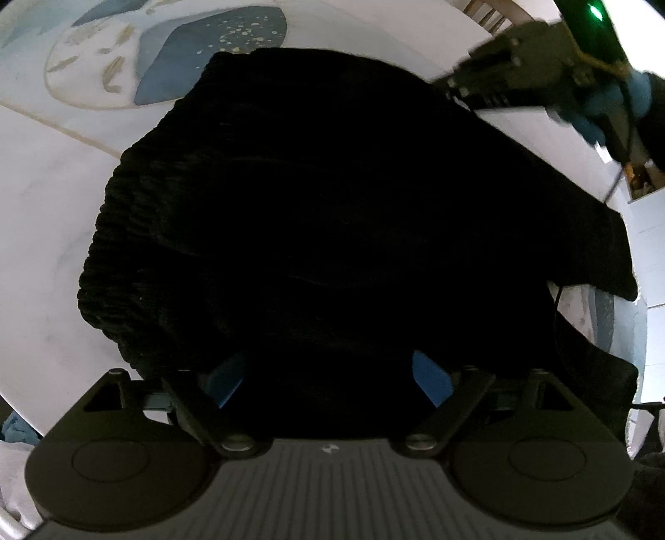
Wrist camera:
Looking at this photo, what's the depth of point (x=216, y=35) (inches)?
~7.8 in
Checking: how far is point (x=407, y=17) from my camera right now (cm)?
~30.3 cm
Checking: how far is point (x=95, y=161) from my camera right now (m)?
~0.152 m
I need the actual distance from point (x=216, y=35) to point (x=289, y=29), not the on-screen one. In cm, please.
~7.2 cm
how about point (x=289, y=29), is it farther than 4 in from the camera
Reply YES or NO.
YES
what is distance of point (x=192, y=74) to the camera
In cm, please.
~18.6 cm
